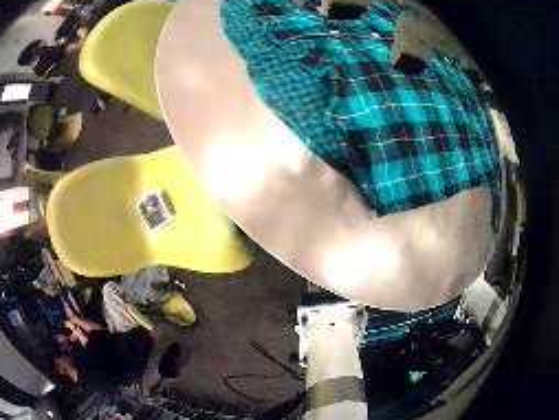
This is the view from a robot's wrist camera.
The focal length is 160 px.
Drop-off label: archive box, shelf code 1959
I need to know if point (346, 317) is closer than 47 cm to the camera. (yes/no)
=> Yes.
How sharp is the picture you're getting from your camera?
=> It is rather soft and low in detail, with strong fisheye distortion.
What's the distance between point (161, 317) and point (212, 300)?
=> In the real scene, point (161, 317) and point (212, 300) are separated by 53.6 cm, point to point.
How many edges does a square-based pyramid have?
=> A square-based pyramid has eight edges.
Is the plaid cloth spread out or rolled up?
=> Spread out, with some wrinkles
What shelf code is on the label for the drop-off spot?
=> 1959
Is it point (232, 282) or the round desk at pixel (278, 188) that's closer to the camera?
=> In the depth comparison of point (232, 282) and the round desk at pixel (278, 188), the closer one is the round desk at pixel (278, 188).
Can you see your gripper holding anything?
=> No, I can't see it holding anything
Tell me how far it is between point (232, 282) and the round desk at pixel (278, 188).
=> A straight line from point (232, 282) to the round desk at pixel (278, 188) would be 110.8 cm long.
